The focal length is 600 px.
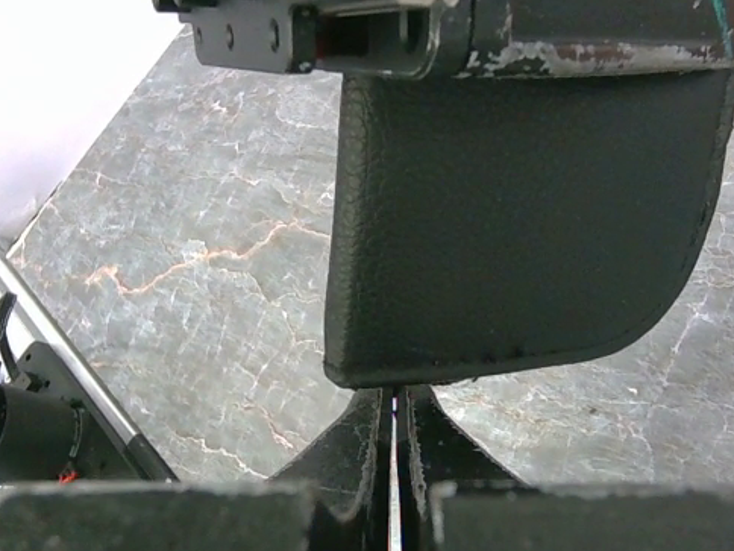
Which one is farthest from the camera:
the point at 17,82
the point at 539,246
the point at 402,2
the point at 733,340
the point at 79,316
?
the point at 17,82

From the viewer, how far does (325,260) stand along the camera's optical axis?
395mm

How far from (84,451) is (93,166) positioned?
28.4 cm

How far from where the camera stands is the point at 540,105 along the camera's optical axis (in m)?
0.097

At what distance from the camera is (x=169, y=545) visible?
0.033 m

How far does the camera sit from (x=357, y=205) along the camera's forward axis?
0.095 meters

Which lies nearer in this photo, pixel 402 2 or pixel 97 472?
pixel 402 2

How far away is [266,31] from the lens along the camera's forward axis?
0.072 m

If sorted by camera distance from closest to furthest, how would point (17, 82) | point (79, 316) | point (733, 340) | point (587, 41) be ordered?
point (587, 41) < point (733, 340) < point (79, 316) < point (17, 82)

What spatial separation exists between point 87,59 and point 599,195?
0.613m

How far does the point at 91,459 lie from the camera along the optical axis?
407 mm

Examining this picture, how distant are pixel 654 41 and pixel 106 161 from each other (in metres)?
0.557

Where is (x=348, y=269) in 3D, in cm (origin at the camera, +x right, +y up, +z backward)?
(-0.3, 0.1, -9.9)

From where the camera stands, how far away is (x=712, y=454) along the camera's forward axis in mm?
247

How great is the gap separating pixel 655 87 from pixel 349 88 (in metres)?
0.057

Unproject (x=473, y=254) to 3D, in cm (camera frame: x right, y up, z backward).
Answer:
(1.9, 0.4, -10.3)

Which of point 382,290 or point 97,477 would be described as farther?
point 97,477

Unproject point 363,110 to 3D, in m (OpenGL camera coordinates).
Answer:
(0.000, 0.025, -0.090)

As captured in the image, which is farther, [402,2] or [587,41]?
[587,41]

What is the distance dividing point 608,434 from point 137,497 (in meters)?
0.274

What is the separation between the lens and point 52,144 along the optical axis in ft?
2.017

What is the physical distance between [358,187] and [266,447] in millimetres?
294

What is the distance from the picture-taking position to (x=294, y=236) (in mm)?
416
